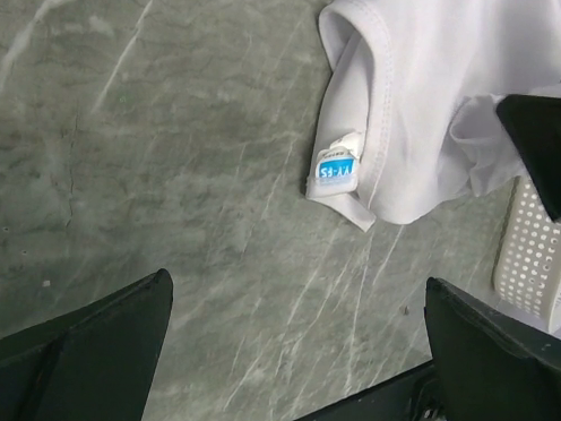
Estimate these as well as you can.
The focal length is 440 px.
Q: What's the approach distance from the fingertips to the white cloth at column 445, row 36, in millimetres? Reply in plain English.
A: In the gripper's forward direction, the gap from the tips to the white cloth at column 445, row 36 measures 164 millimetres.
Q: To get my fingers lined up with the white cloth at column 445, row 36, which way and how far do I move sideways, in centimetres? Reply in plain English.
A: Taken left-right from the claw, the white cloth at column 445, row 36 is located 7.8 centimetres right.
